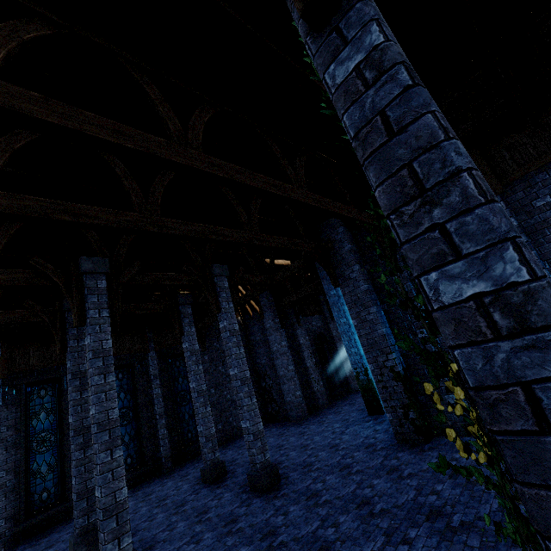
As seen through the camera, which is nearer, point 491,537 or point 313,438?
point 491,537

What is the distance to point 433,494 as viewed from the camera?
5566 mm

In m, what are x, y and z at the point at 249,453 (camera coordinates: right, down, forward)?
(-0.81, 5.48, 8.49)

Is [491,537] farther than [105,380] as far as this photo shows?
No

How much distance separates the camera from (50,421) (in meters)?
11.7

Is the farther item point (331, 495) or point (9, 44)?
point (331, 495)

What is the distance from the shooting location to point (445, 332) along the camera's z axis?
1411mm

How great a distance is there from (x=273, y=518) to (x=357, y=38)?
28.3 feet

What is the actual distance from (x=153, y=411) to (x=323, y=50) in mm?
16226

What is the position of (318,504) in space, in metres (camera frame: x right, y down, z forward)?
(1.00, 5.39, 6.49)

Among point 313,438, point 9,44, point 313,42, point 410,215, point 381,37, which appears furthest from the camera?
point 313,438

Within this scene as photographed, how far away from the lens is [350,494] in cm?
648

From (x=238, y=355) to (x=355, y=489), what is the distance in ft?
15.7

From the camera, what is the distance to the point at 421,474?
6.42 m

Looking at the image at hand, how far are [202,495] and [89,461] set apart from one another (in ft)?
12.1

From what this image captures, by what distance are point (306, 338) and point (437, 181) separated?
58.6 ft

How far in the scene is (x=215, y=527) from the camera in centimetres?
683

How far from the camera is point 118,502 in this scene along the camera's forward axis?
229 inches

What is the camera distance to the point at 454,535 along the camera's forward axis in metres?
4.40

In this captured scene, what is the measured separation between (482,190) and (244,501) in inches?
375

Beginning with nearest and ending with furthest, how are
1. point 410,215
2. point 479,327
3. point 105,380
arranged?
1. point 479,327
2. point 410,215
3. point 105,380

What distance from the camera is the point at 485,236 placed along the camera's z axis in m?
1.28

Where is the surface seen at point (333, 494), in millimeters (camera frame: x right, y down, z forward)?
(1415, 5334, 6707)
